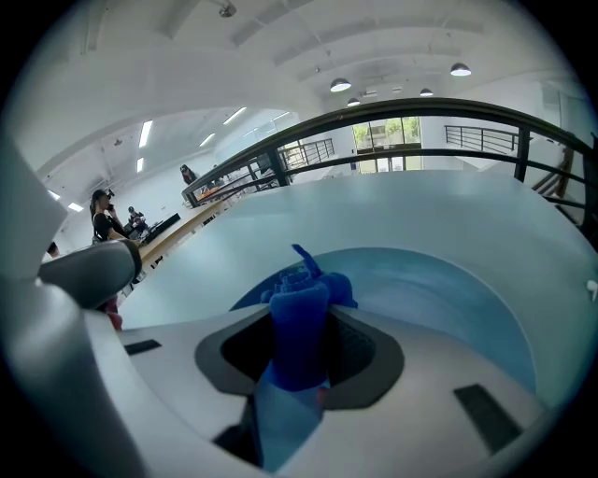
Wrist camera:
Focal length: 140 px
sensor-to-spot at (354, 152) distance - 238.5 inches
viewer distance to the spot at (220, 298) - 7.0 inches
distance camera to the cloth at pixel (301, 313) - 3.0 inches
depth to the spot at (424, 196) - 9.4 inches
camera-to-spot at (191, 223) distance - 33.2 inches
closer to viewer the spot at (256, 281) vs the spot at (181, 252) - the spot at (256, 281)
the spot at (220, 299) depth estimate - 6.9 inches
